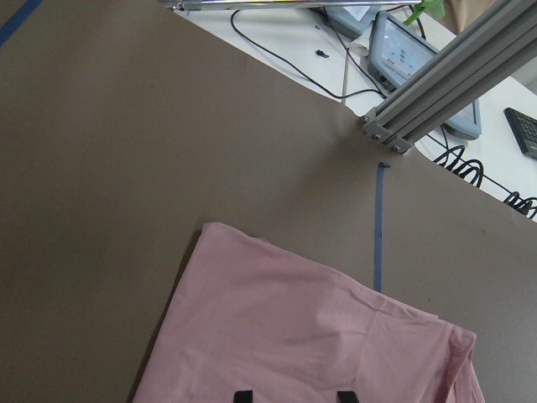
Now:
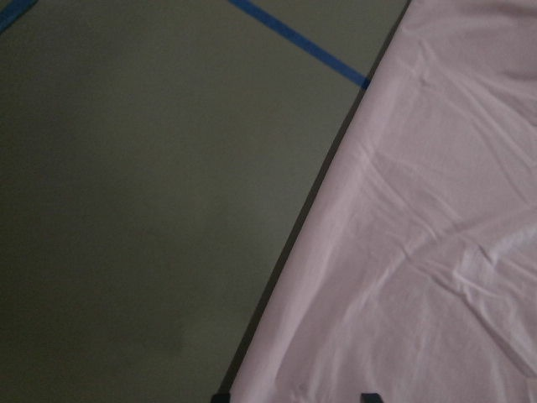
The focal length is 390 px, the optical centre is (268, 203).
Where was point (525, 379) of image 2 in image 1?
out of view
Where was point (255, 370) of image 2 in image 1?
out of view
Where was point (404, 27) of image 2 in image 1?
[165, 340]
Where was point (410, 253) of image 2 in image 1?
out of view
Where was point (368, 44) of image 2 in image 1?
[119, 386]
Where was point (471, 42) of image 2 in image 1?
[243, 322]
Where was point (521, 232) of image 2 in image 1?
out of view
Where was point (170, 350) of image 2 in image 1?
out of view
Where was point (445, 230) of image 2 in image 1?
out of view
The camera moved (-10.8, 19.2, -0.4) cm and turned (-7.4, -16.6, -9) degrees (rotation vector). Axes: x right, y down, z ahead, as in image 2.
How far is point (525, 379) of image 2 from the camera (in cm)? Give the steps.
Match in image 1: out of view, so can't triangulate
Depth ≈ 25.4 cm
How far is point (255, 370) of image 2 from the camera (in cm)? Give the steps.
Match in image 1: out of view, so can't triangulate
Depth ≈ 20.7 cm
